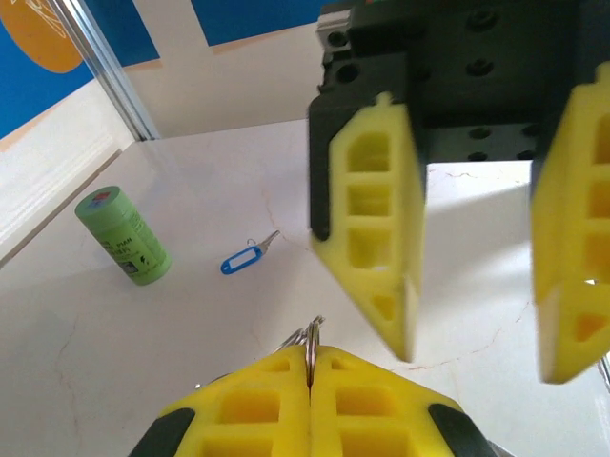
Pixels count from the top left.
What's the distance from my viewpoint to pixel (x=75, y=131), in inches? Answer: Its depth is about 27.6in.
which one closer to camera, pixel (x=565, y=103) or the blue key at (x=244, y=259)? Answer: Pixel (x=565, y=103) is the nearer one.
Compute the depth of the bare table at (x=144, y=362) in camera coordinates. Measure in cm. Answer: 34.6cm.
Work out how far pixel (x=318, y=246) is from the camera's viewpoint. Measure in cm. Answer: Around 9.9cm.
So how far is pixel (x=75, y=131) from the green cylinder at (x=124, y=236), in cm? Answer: It's about 44.5cm.
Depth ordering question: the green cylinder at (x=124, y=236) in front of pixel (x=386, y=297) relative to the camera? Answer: nope
